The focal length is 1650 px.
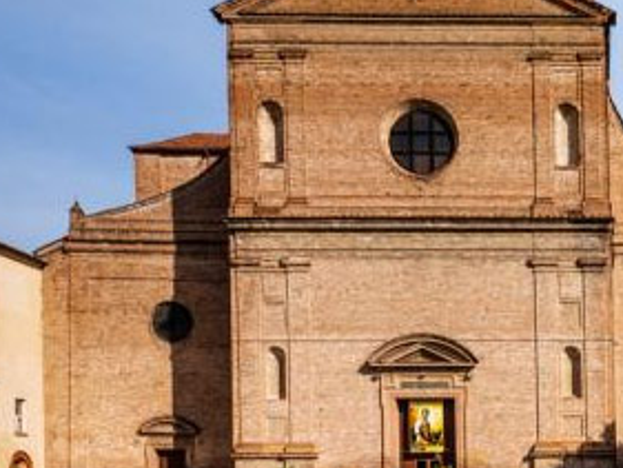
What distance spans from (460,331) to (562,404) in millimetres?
3685

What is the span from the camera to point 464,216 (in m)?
48.8

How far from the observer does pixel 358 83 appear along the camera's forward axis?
50184 millimetres

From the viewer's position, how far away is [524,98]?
49614 millimetres

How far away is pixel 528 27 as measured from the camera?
164 feet

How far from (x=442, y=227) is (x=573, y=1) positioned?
805 centimetres

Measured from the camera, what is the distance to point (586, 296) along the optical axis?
4803 centimetres

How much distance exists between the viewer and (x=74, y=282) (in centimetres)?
5129

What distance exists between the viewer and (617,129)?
171 ft

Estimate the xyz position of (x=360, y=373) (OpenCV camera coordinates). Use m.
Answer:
(1.48, 4.09, 48.67)

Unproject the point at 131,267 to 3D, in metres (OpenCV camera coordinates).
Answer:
(-5.32, 1.02, 51.52)

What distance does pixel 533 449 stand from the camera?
4753cm

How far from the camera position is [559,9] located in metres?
50.0

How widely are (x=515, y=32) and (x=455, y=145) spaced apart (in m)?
3.91

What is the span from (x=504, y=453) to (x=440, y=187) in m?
8.18

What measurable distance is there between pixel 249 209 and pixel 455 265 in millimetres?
6239

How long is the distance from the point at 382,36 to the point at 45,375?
1428cm

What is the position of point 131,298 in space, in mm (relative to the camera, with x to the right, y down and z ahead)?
(-5297, 1954, 51308)
